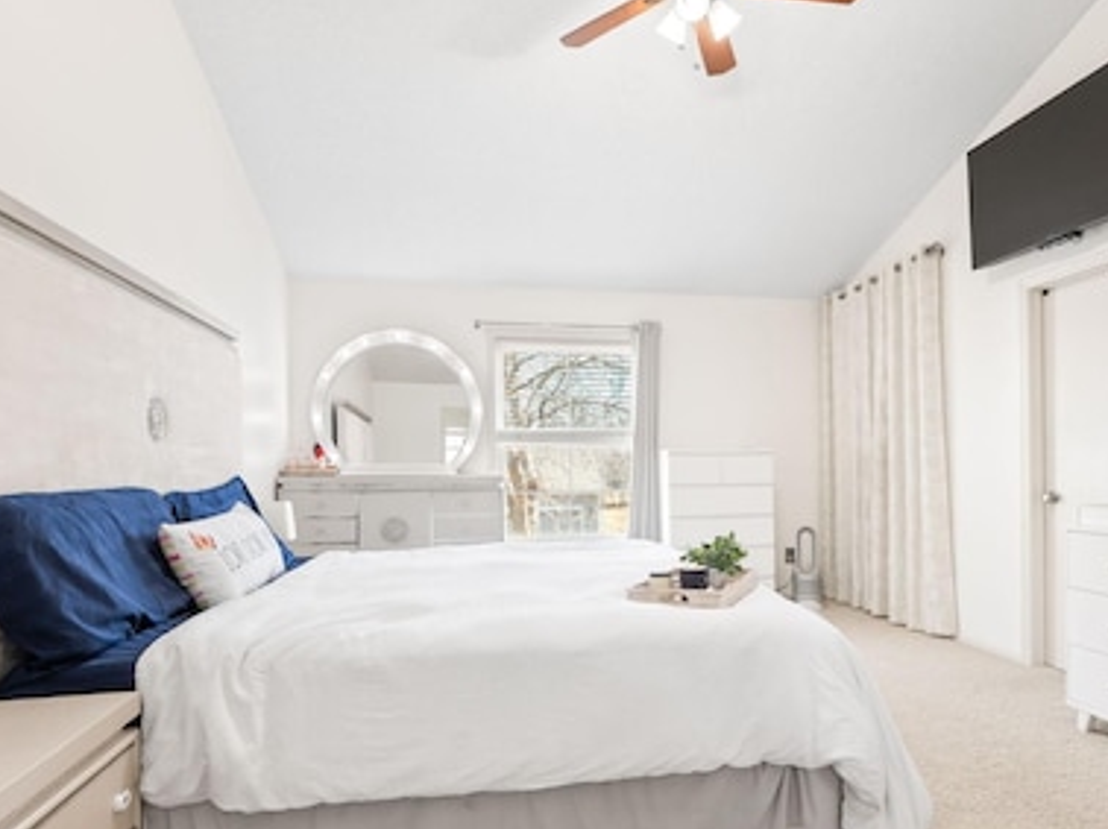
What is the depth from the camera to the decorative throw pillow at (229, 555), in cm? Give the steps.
Opposite edges: (171, 571), (274, 535)
True span parallel to the image plane ~ 30.7 cm
Apparent span = sqrt((274 - 171)**2 + (571 - 535)**2) = 109 px
Focal length ~ 760 px
Depth = focal length * true span / apparent span = 760 * 30.7 / 109 = 214.1 cm
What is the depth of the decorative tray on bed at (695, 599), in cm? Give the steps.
Opposite edges: (627, 591), (754, 589)
True span parallel to the image plane ~ 34.6 cm
Apparent span = sqrt((754 - 627)**2 + (591 - 589)**2) = 127 px
Depth = focal length * true span / apparent span = 760 * 34.6 / 127 = 207.1 cm
